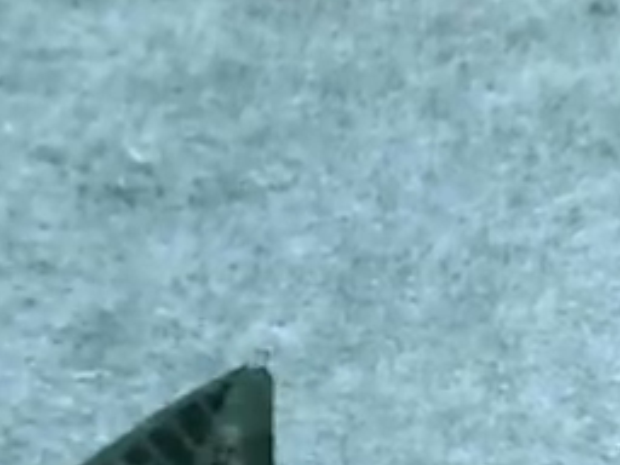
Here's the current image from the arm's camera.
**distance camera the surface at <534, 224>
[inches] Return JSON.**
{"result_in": 5.9}

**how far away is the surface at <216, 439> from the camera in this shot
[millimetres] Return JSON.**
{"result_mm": 115}

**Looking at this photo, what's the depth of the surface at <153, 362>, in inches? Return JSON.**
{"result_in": 5.9}

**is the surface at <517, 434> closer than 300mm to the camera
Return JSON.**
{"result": true}

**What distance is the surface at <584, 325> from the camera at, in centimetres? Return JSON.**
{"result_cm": 15.3}

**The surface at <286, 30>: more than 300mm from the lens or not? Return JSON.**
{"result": false}

